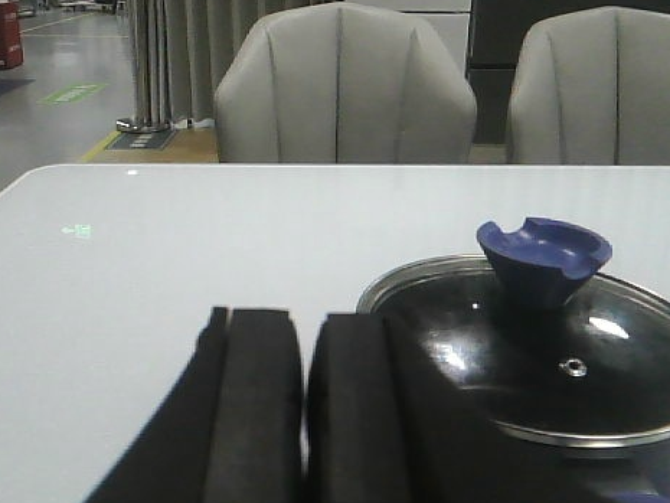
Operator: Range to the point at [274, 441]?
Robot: 3 in.
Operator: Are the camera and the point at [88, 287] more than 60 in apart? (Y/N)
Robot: N.
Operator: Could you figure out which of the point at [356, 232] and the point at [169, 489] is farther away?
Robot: The point at [356, 232].
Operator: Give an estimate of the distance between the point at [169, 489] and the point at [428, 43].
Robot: 51 in.
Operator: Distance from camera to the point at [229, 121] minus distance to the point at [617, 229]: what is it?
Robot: 20 in.
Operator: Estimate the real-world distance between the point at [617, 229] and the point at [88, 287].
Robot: 20 in.
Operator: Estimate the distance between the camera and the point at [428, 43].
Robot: 51 in.
